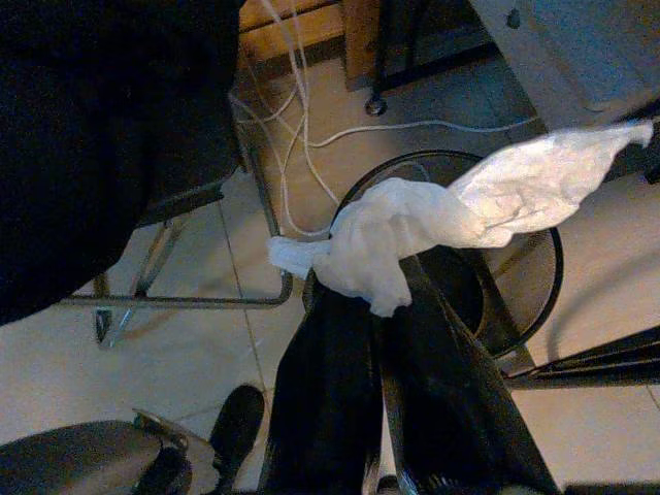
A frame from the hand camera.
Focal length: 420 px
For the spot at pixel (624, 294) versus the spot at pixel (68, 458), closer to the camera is the spot at pixel (68, 458).
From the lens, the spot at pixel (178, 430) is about 416mm away.
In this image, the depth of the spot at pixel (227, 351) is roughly 723mm.
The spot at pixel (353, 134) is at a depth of 822mm.
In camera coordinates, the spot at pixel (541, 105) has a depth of 469mm.
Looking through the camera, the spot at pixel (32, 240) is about 280mm away.
